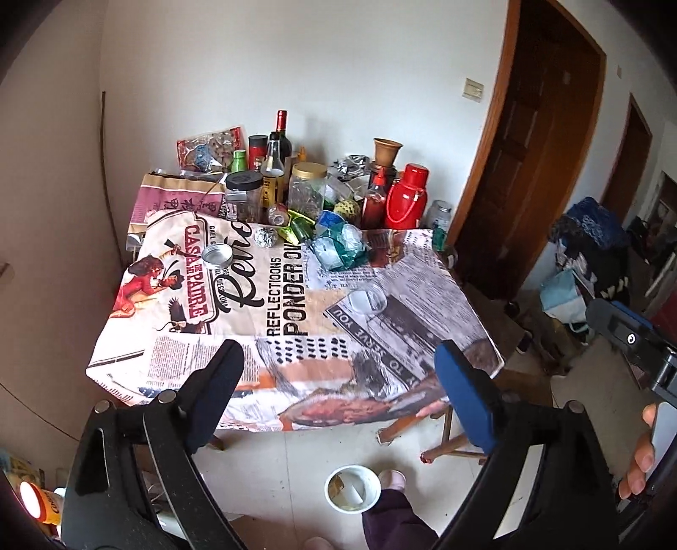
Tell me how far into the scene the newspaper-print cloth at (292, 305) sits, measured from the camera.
46.9 cm

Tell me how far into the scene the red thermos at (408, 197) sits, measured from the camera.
63.2 cm

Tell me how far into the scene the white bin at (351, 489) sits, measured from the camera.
72.4 cm

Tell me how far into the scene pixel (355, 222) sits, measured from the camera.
70.5 cm

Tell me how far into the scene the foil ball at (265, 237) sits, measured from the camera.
55.9 cm

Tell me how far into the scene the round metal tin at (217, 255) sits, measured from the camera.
53.8 cm

